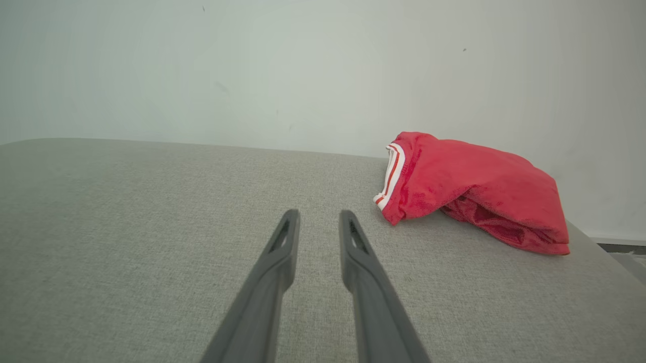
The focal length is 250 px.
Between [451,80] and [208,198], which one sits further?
[451,80]

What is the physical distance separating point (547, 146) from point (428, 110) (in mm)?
336

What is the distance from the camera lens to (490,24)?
50.0 cm

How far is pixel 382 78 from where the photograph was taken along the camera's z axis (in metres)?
0.565

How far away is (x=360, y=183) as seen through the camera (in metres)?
0.349

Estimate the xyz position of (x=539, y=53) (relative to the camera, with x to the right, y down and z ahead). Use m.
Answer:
(0.478, -0.283, 0.520)

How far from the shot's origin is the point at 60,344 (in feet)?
0.526

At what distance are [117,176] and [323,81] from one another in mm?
438

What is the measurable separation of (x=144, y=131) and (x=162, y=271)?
0.608m

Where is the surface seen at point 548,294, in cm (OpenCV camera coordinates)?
(20.5, 10.2, 21.4)

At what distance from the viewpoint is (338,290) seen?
0.205m

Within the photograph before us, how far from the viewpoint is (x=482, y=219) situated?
10.46 inches

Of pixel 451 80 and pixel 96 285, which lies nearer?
pixel 96 285

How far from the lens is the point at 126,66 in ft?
1.920

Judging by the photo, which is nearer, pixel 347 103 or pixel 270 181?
pixel 270 181

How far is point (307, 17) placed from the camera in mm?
515

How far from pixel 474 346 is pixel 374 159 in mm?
297

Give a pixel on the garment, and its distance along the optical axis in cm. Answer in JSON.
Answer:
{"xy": [479, 191], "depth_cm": 24.3}
